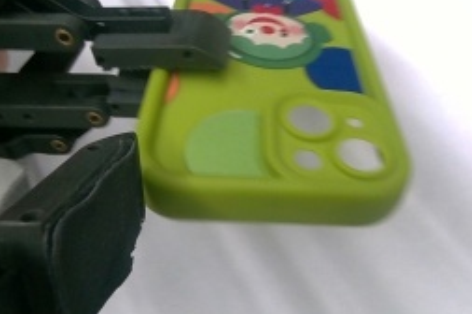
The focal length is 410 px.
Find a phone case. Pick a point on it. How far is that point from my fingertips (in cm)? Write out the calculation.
Where the fingertips would meet: at (307, 148), depth ≈ 11.2 cm
Phone case: at (271, 146), depth ≈ 11.9 cm
Ahead = object depth − fingertip depth = 11.9 − 11.2 = 0.7 cm
Right of the fingertips ≈ -1.0 cm
Down from the fingertips ≈ 0.0 cm
Straight-line distance = √(ahead² + right² + down²) = √(0.7² + (-1.0)² + 0.0²) = 1.2 cm
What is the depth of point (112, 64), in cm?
13.0
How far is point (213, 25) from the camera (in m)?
0.137
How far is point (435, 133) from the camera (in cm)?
22.5
